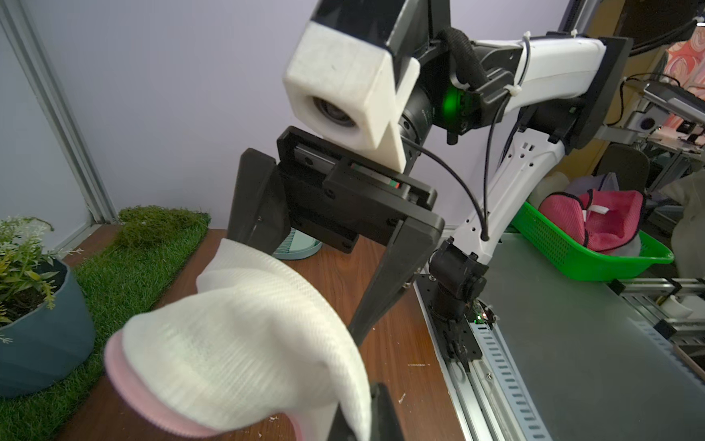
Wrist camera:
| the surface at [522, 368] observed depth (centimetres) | 43.8 |
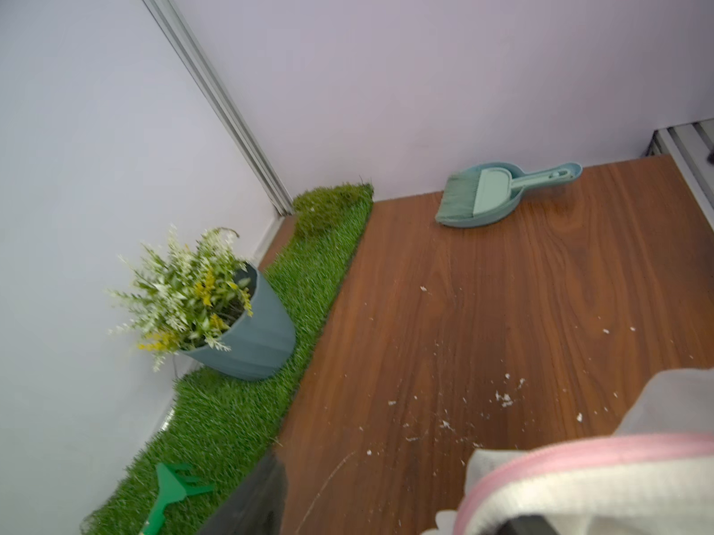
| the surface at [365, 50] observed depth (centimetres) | 46.5 |
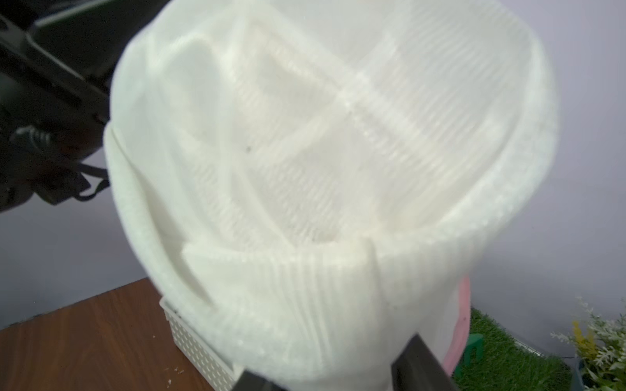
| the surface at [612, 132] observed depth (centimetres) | 31.5 |
